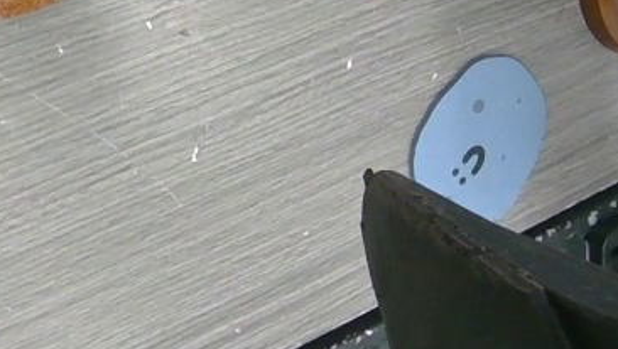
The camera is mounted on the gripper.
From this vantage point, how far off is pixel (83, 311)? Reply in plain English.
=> From the lens, pixel (83, 311) is about 288 mm away.
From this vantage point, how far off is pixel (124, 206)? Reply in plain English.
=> From the lens, pixel (124, 206) is about 282 mm away.
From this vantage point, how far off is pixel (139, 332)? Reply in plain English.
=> From the lens, pixel (139, 332) is about 307 mm away.
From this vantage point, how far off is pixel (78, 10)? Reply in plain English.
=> From the lens, pixel (78, 10) is about 244 mm away.
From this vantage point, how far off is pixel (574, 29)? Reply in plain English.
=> From the lens, pixel (574, 29) is about 391 mm away.
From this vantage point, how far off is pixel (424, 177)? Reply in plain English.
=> From the lens, pixel (424, 177) is about 366 mm away.
